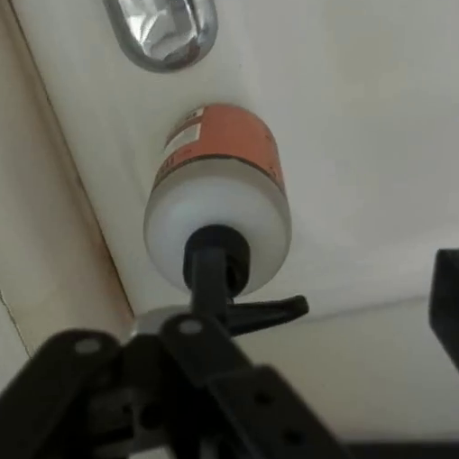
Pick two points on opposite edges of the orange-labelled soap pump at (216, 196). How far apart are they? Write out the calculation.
True size ≈ 6.0 cm
Opposite edges: (150, 192), (287, 202)
Apparent size = √((287 − 150)² + (202 − 192)²) = 137 px
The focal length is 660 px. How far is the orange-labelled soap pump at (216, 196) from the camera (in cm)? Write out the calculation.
Distance = focal length × true size / apparent size = 660 × 6.0 / 137 = 28.9 cm
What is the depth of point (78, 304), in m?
0.38
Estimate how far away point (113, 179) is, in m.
0.40
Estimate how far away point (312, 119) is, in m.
0.38
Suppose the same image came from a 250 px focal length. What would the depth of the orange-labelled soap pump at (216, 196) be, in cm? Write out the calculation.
Distance = focal length × true size / apparent size = 250 × 6.0 / 137 = 10.9 cm
